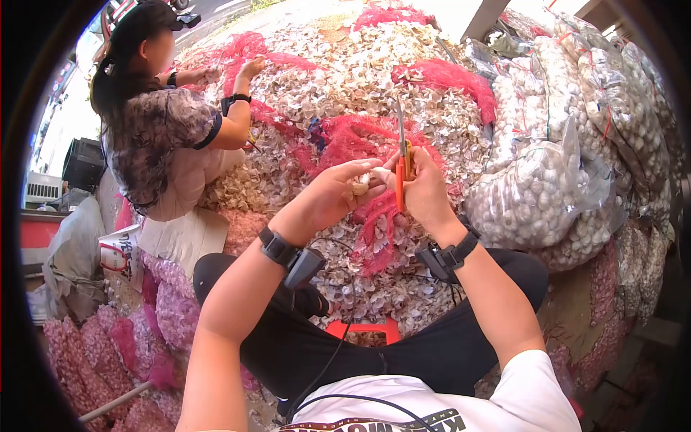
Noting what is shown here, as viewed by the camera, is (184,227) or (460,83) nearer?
(184,227)

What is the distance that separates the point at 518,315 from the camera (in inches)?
10.03

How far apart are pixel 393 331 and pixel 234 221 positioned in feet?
2.286

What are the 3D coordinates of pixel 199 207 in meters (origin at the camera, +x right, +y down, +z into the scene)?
(-0.620, -0.087, 0.706)

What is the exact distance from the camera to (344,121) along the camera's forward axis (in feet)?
2.221

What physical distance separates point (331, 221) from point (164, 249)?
825 mm

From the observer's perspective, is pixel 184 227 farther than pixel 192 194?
Yes

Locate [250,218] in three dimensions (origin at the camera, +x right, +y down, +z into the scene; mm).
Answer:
(-385, -41, 726)

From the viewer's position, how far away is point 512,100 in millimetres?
697

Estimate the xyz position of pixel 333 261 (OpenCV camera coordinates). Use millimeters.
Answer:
(-89, 113, 779)

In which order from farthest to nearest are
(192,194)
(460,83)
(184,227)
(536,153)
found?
(460,83), (184,227), (192,194), (536,153)

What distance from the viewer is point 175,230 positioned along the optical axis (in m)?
0.697

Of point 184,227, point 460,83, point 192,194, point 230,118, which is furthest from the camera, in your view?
point 460,83

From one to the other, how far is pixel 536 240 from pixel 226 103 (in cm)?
102.2

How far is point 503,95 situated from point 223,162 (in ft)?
4.040

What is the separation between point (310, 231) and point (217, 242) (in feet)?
1.775

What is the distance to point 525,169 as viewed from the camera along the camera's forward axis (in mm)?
446

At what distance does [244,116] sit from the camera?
516mm

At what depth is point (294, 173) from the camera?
0.790 meters

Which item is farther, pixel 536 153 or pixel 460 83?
pixel 460 83

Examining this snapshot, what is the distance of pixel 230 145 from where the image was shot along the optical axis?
53.2cm

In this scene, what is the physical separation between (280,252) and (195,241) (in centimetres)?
65.4

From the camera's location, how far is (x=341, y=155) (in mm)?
709
